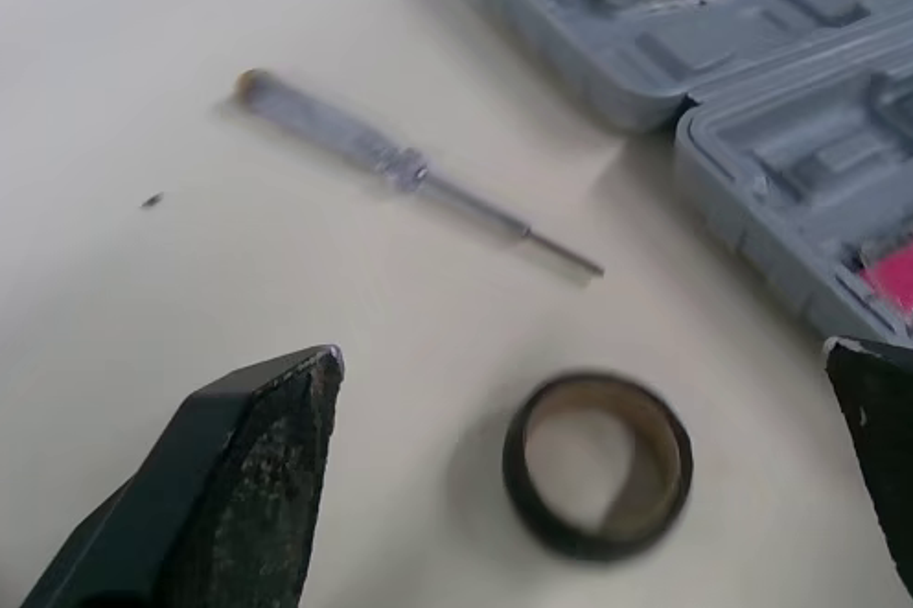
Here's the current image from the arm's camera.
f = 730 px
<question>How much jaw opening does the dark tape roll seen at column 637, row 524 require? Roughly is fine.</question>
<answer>4 centimeters</answer>
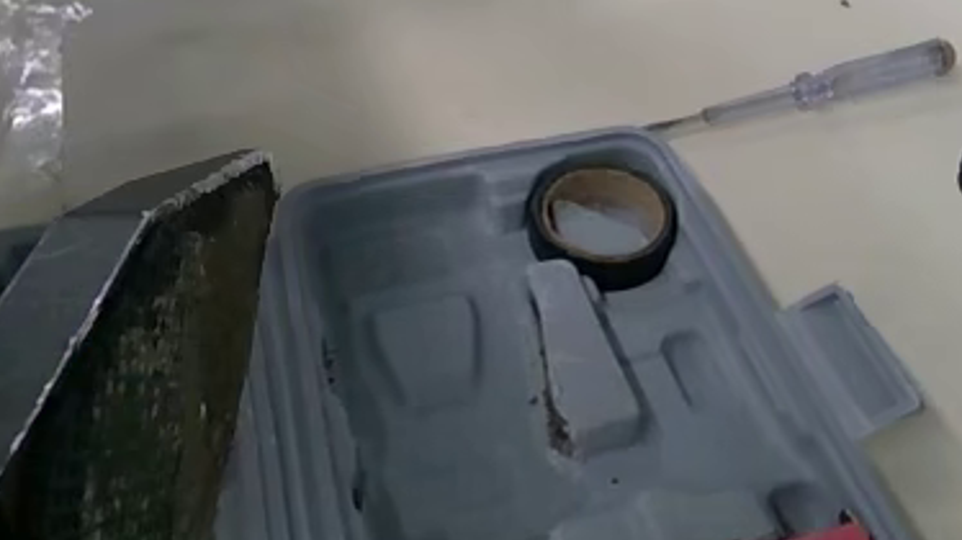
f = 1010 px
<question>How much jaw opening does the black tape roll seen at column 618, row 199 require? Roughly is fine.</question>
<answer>4 centimeters</answer>
